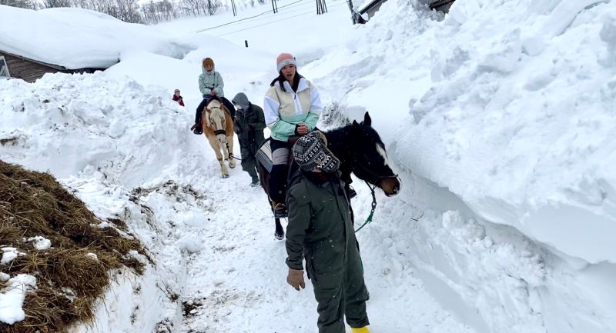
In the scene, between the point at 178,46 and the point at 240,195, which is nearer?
the point at 240,195

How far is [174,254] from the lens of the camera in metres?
5.04

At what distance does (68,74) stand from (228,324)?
10.4 metres

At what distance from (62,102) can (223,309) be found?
7.91 meters

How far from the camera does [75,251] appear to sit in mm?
3172

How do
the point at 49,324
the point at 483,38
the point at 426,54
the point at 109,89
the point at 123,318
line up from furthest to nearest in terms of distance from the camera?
1. the point at 109,89
2. the point at 426,54
3. the point at 483,38
4. the point at 123,318
5. the point at 49,324

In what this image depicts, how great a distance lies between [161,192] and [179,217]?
1202 mm

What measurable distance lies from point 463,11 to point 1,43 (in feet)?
80.6

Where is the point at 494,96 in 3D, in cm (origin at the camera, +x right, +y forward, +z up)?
(172, 339, 65)

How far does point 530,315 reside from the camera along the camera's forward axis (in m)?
2.54

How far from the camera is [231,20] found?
47344mm

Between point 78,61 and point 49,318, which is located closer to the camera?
point 49,318

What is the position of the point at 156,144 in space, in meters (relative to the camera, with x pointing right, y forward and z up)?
(-3.98, 9.70, 0.57)

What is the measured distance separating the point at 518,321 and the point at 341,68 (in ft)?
29.4

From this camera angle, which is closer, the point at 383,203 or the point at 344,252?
the point at 344,252

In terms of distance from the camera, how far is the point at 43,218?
3.50m

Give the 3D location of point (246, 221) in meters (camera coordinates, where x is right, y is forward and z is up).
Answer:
(-1.08, 6.52, -0.98)

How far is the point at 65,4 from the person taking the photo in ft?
170

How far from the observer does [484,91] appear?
3512 millimetres

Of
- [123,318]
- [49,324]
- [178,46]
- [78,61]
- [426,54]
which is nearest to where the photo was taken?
[49,324]

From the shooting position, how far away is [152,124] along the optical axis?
10.0 m

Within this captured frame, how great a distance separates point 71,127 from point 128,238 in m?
6.15

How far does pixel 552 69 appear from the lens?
3004 mm
